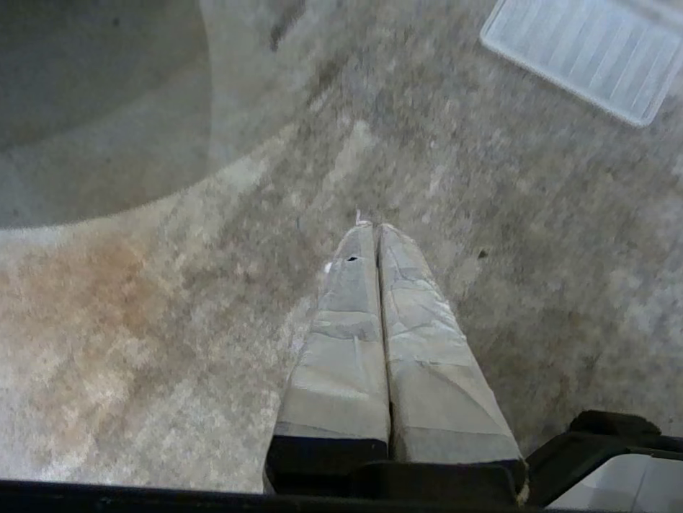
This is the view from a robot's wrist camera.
What's the camera depth reading for point (479, 81)? [m] Tell me briefly.
Answer:
Somewhere near 0.689 meters.
Looking at this photo, what's the depth of point (573, 484)? [m] Tell me briefly.
Answer:
Maybe 0.372 meters.
If I'm looking through this camera, how far away is point (125, 395)? [m] Tell me briefly.
Answer:
Approximately 0.605 meters.
So how far away from us is point (12, 110) in this picture? [m] Answer in a sentence.
Answer:
The camera is 0.658 meters from point (12, 110).
Point (660, 385) is how far from the camera? [m] Tell me briefly.
Answer:
0.634 meters.
